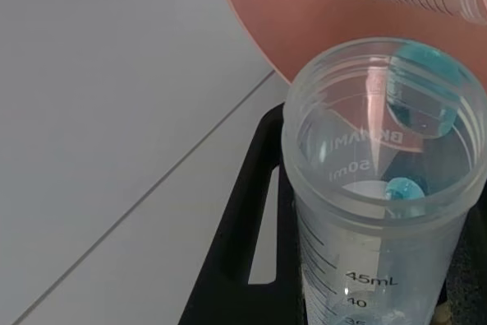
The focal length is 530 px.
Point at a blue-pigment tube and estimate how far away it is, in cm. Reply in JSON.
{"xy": [380, 207], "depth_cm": 8.5}
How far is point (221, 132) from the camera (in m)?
0.435
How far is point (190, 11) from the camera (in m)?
0.344
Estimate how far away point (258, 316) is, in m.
0.073
